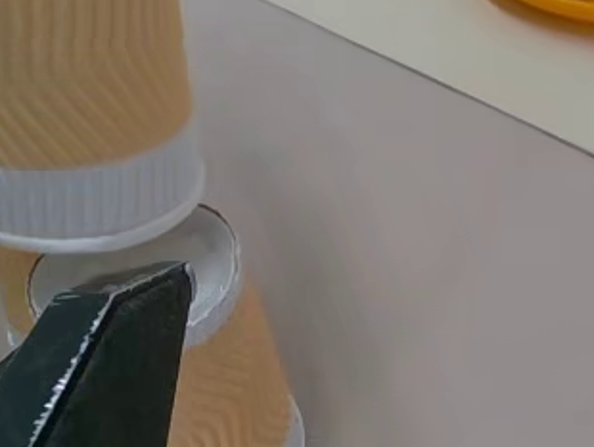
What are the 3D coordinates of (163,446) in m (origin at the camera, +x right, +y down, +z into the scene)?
(-0.016, 0.027, 0.092)

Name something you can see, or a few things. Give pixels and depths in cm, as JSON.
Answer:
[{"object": "cups", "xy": [39, 22], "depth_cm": 14.9}]

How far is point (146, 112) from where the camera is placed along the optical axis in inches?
6.54

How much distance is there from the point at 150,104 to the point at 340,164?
0.638 ft

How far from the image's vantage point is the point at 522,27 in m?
0.439

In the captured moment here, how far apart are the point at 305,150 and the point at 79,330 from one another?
0.295 meters

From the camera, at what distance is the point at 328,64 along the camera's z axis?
42.1 cm

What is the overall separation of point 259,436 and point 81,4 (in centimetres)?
12.0

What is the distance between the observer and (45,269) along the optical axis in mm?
181

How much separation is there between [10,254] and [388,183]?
192 millimetres

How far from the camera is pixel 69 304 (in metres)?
0.078

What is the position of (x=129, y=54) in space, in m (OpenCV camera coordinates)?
(-0.034, -0.034, 0.159)

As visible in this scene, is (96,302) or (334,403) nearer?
(96,302)

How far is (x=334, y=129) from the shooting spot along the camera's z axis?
1.229ft

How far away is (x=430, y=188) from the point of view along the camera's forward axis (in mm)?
337

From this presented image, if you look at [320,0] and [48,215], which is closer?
[48,215]

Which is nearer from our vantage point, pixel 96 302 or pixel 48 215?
pixel 96 302

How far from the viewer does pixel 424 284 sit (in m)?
0.293
